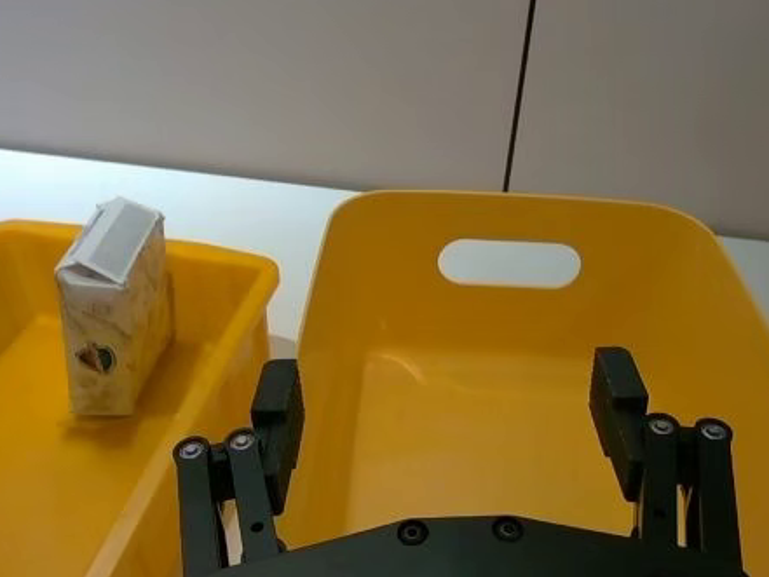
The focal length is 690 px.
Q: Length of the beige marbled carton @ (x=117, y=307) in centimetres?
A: Around 11.2 cm.
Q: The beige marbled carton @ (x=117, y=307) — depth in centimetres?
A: Around 31.3 cm.
